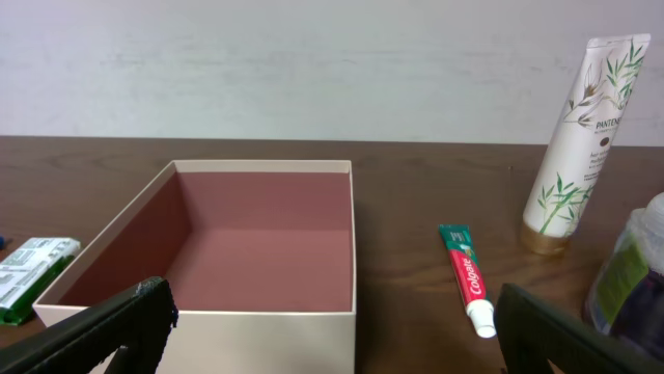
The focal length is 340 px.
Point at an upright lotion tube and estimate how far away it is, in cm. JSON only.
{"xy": [581, 145], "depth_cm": 29.1}
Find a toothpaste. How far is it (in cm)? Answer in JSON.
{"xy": [466, 275], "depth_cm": 30.5}
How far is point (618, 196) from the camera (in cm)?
45.1
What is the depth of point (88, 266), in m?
0.238
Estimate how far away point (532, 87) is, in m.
0.533
